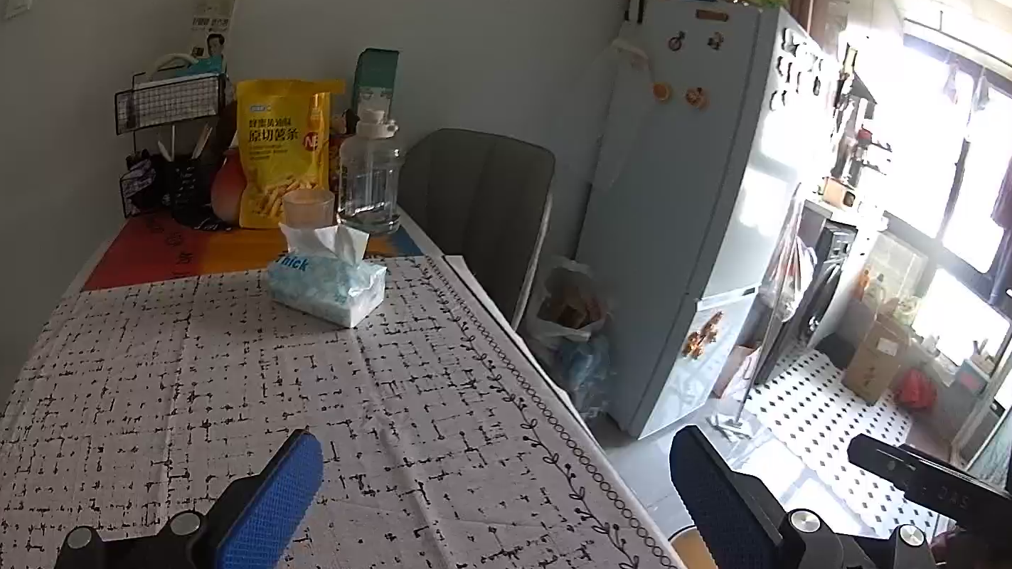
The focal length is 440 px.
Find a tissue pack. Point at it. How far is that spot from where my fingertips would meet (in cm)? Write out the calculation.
Where the fingertips would meet: pixel (492, 424), depth ~ 13.1 cm
Tissue pack: pixel (326, 280), depth ~ 52.0 cm
Forward = object depth - fingertip depth = 52.0 - 13.1 = 38.9 cm
Right of the fingertips ~ -20.8 cm
Down from the fingertips ~ -7.1 cm
Distance = sqrt(forward**2 + right**2 + down**2) = sqrt(38.9**2 + (-20.8)**2 + (-7.1)**2) = 44.7 cm
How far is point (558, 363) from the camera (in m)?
1.362
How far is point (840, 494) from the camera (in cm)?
126.3
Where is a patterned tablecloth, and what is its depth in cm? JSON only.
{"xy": [352, 409], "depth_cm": 41.3}
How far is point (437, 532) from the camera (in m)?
0.315
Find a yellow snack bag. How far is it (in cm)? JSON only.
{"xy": [280, 160], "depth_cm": 70.5}
